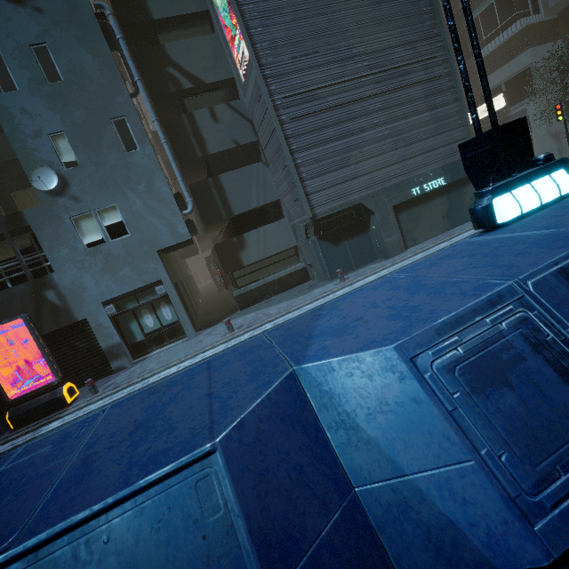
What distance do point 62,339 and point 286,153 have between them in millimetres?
11433

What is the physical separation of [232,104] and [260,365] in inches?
594

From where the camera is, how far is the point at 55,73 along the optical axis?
34.8 ft

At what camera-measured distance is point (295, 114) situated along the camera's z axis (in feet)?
37.5

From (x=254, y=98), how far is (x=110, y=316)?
11.0 m

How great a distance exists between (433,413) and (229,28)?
38090mm

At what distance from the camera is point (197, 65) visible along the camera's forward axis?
13.1 meters

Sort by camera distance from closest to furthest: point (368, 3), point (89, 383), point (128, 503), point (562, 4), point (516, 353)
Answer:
point (128, 503) → point (516, 353) → point (89, 383) → point (368, 3) → point (562, 4)

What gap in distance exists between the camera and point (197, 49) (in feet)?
42.9

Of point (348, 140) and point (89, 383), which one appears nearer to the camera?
point (89, 383)

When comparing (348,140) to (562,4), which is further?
(562,4)

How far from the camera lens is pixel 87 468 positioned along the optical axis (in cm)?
142

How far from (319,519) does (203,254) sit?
53.8 metres

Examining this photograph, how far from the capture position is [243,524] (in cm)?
110

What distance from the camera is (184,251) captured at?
2333 centimetres

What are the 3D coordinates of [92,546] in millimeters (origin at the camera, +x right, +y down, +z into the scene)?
(-726, 988, 1073)

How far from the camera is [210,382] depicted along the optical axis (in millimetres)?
1886

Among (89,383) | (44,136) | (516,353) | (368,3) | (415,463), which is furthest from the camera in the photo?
(368,3)

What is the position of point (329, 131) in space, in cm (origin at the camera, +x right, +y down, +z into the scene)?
(187, -638, 1184)

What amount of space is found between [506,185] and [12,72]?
1545cm

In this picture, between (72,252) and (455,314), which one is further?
(72,252)

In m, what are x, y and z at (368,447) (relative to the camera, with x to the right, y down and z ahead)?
(0.41, 0.79, 1.38)

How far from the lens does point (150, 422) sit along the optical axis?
1650 mm
